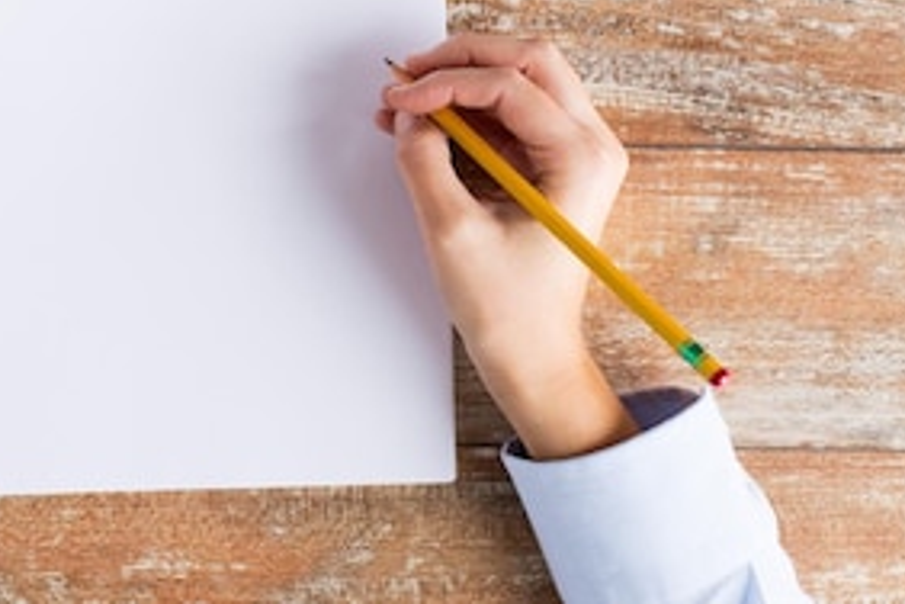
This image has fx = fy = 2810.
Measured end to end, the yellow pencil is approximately 16.8 centimetres.
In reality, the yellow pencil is 0.7 centimetres wide.
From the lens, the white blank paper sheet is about 106.1 centimetres away.
